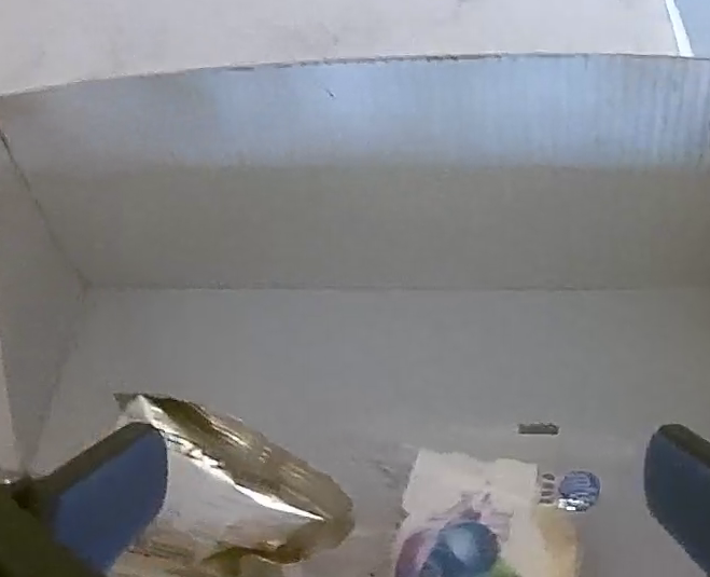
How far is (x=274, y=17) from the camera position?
457 millimetres

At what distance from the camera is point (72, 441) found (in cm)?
29.8

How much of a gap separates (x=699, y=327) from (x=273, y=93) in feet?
0.568

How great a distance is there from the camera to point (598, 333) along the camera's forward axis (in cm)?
28.6

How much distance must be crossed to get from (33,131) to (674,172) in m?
0.223

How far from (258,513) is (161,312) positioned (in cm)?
12.3

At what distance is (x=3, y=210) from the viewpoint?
0.280 m

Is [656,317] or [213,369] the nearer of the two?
[656,317]

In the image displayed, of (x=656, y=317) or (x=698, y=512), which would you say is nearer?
(x=698, y=512)

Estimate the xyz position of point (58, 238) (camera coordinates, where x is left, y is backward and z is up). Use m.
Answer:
(0.123, -0.317, 0.019)

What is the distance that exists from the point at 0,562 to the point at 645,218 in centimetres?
23.7

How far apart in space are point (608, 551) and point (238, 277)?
0.177 m

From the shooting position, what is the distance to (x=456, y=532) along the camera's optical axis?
205 millimetres

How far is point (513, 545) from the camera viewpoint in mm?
200

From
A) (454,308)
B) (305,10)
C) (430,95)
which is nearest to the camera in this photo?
(430,95)

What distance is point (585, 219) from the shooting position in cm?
26.7

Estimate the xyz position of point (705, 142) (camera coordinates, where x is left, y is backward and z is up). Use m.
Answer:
(-0.109, -0.231, 0.045)

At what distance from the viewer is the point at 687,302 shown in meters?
0.284

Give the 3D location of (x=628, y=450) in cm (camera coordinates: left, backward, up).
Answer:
(-9.1, -25.6, -5.5)

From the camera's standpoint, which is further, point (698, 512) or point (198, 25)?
point (198, 25)

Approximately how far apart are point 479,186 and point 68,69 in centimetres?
31.8

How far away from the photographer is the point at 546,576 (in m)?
0.195

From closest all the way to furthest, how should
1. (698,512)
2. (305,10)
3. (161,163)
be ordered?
(698,512) < (161,163) < (305,10)
